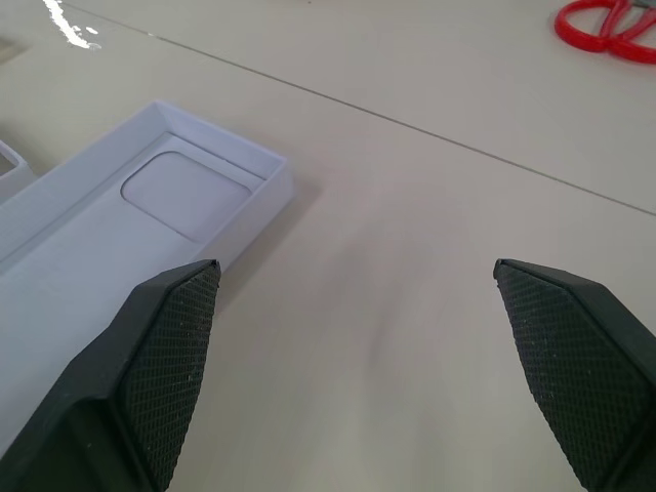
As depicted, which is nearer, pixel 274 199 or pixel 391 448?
pixel 391 448

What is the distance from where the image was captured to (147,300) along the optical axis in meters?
0.071

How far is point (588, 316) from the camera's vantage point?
0.068 metres

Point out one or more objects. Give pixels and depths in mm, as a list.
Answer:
- lid (132,214): 237 mm

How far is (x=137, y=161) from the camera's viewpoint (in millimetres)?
265

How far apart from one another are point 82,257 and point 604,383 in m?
0.237

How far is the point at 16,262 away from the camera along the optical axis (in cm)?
21.9

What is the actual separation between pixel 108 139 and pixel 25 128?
9.6 cm

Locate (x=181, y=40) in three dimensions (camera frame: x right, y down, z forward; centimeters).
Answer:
(-12.4, -18.1, 35.4)

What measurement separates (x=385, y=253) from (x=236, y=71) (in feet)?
0.678

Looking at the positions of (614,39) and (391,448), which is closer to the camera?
(391,448)

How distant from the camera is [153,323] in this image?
0.066 meters

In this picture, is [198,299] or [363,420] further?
[363,420]

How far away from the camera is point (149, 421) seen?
62 millimetres

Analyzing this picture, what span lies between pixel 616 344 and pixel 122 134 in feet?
0.882

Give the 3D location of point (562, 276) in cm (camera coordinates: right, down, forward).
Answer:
(4.9, 0.6, 8.2)

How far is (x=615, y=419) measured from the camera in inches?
2.41

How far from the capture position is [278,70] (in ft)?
1.038
